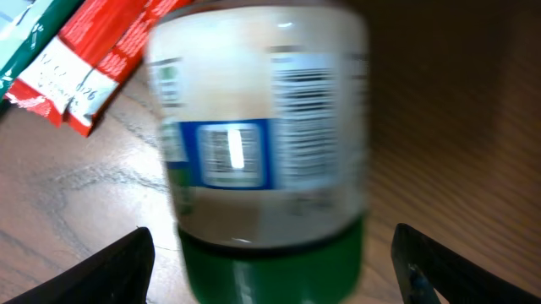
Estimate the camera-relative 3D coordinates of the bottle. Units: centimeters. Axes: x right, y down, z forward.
[-0.2, -1.9, 6.0]
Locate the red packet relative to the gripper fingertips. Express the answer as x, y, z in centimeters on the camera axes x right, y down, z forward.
[-8.0, -6.2, 1.4]
